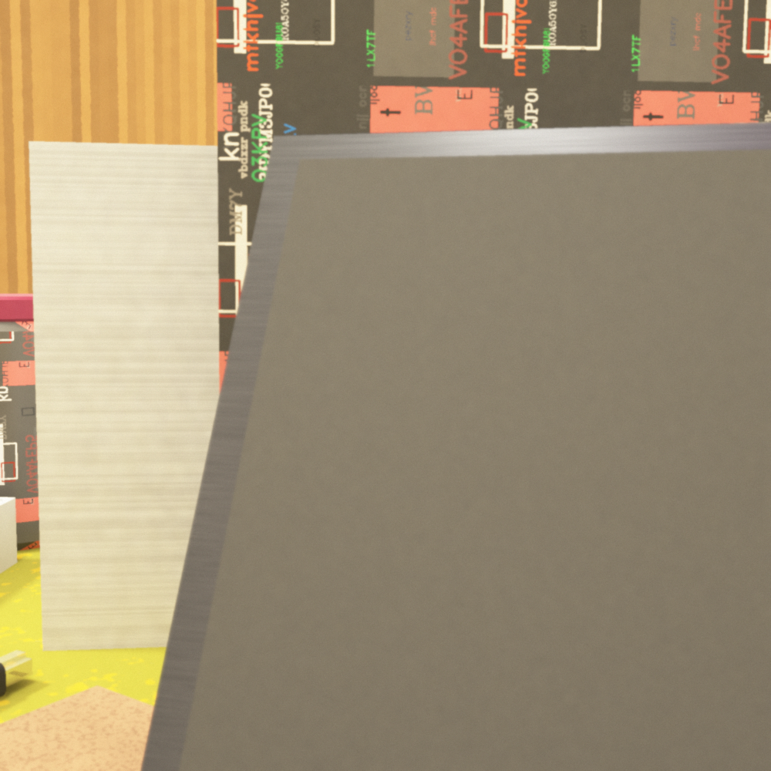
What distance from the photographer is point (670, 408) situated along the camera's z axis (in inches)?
8.72

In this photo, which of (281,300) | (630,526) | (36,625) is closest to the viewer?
(630,526)

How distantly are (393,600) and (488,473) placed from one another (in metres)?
0.04

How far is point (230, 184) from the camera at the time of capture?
0.36 m

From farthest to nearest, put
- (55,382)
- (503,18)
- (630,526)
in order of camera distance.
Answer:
1. (55,382)
2. (503,18)
3. (630,526)

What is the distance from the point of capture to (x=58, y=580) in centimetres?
44.7

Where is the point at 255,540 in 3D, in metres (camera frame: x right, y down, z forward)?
(-0.029, 0.035, 0.231)

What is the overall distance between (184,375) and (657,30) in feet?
0.77

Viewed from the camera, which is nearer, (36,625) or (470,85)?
(470,85)

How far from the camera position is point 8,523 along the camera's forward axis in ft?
1.88

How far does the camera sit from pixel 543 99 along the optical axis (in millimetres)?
364

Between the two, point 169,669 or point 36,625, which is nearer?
point 169,669

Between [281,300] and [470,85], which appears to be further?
[470,85]

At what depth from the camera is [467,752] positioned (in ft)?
0.67

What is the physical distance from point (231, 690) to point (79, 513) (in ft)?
0.81

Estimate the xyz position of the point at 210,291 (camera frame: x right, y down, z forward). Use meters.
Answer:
(-0.075, -0.041, 0.441)

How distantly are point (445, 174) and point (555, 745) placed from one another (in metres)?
0.14

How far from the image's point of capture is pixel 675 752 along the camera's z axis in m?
0.20

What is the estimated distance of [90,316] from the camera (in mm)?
436

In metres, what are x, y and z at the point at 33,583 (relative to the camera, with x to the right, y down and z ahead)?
(-0.189, 0.106, 0.546)

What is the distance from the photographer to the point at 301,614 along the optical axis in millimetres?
222

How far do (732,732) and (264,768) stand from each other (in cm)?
9.4

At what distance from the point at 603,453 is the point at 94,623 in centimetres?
30.3
